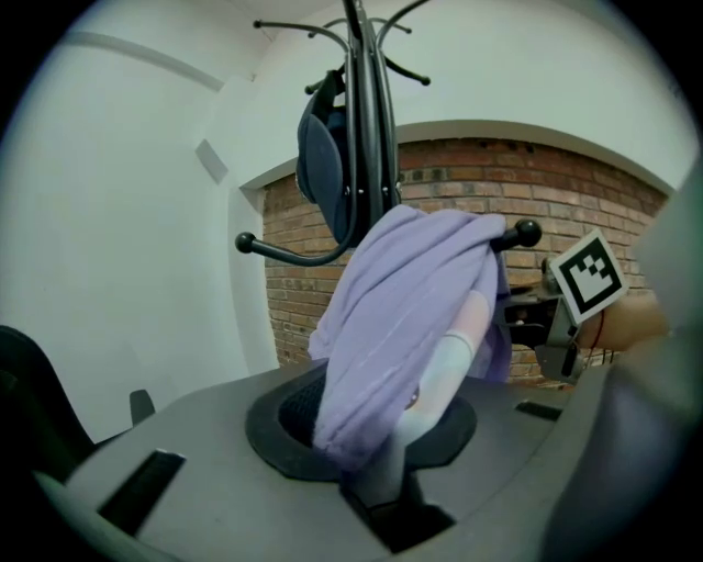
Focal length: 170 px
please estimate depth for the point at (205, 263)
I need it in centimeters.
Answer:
Somewhere near 65.7 centimeters.
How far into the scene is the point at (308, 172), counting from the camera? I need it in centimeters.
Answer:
It's about 16.1 centimeters away.
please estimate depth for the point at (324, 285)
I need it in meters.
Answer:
The depth is 0.697 meters.
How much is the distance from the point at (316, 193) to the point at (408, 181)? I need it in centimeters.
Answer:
Approximately 49.1 centimeters.
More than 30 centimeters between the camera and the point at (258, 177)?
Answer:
Yes
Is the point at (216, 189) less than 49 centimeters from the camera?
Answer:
No
